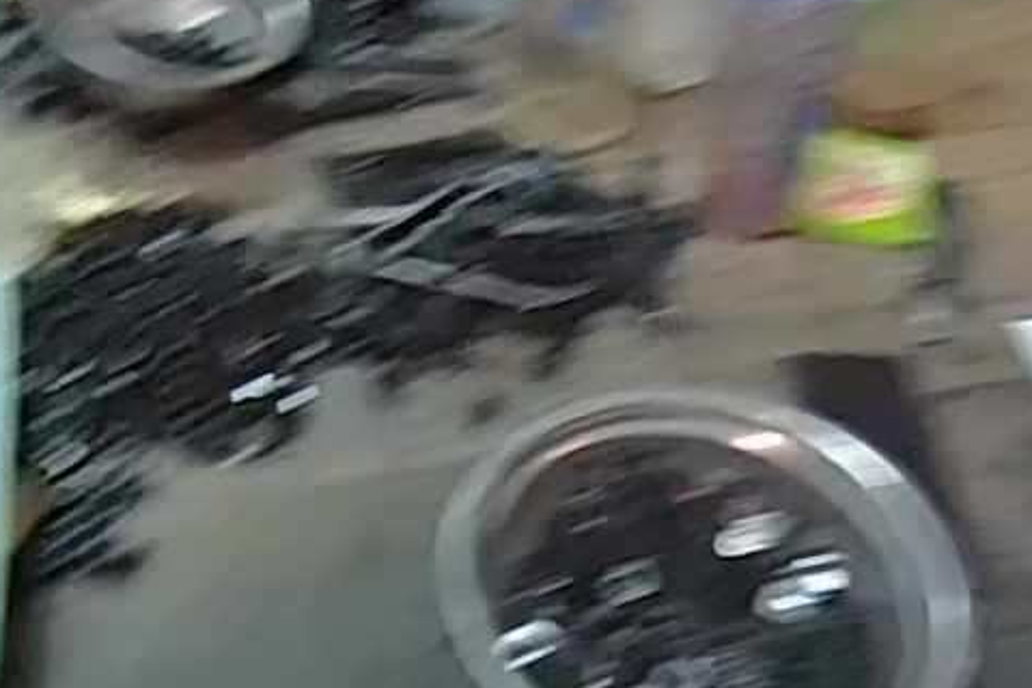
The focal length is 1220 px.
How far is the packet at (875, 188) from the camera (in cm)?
84.4
